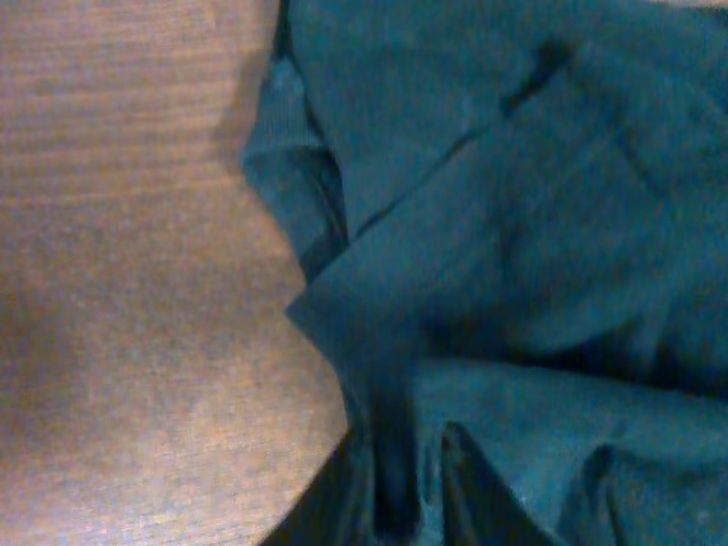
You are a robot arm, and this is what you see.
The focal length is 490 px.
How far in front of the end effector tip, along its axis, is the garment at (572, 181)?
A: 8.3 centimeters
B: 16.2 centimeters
A: 8.3 centimeters

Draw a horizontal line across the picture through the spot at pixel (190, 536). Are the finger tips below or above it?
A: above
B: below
A: above

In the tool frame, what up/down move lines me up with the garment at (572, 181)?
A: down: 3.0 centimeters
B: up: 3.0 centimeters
B: up: 3.0 centimeters

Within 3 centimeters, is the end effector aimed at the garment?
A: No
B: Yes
A: No

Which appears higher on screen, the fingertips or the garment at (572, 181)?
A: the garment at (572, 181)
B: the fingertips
A: the garment at (572, 181)

